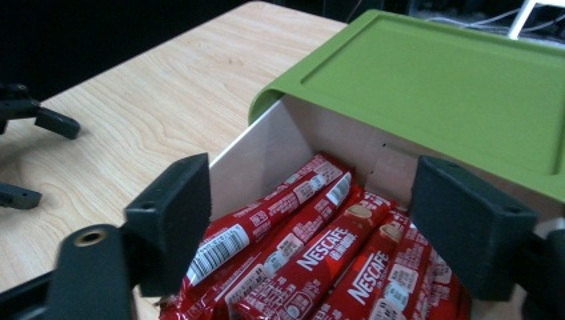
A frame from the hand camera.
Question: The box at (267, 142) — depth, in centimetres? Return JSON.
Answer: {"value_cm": 17}

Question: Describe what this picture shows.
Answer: A robot gripper is held over an open white box of red Nescafe packets, with a green lid resting on the box's edge and a light wooden table beneath.

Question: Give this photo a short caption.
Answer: Gripper above a box of coffee packets

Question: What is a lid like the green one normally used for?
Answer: It is used to cover and close a container.

